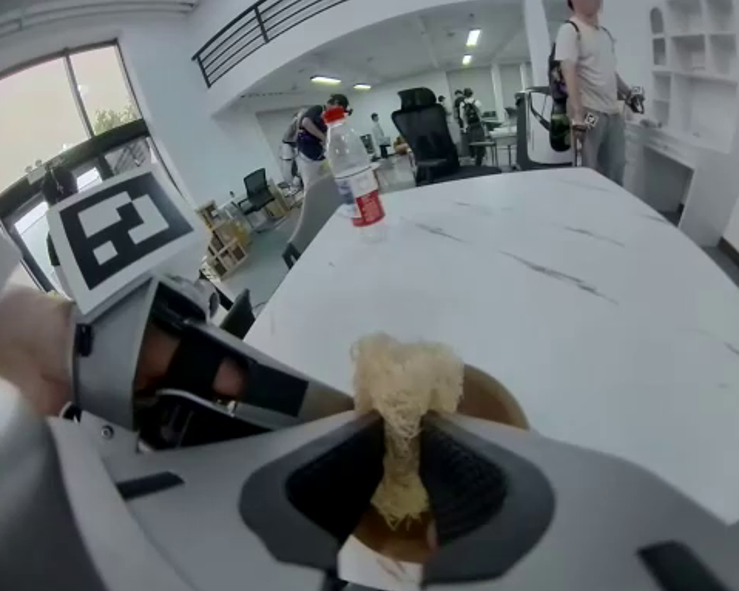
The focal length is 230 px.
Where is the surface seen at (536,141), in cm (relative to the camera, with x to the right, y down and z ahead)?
(166.9, -163.2, 175.5)

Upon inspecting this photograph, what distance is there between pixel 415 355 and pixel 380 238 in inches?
12.96

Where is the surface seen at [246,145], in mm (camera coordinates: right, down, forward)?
(-2437, -2806, 3830)

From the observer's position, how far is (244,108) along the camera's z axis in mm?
3683

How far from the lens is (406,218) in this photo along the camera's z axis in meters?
0.451

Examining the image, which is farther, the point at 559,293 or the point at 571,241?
the point at 571,241

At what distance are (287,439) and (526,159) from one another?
9.946 ft

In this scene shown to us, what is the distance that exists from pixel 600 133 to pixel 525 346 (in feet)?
5.781

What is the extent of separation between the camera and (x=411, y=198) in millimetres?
528

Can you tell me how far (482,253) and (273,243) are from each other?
349.4 centimetres

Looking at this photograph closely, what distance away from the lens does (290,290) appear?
39.1cm

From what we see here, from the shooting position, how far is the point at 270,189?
3.770 meters

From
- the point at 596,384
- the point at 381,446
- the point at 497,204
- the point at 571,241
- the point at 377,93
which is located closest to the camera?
the point at 381,446

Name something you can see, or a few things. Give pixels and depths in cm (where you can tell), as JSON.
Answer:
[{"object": "brown bowl", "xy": [503, 400]}, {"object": "clear water bottle", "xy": [357, 190]}, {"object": "pale loofah scrubber", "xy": [406, 375], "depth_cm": 10.2}]

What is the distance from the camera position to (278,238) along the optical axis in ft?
11.164

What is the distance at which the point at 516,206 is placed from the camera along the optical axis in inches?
14.06

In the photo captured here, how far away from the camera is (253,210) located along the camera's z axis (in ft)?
11.553

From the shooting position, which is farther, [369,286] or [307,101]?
[307,101]
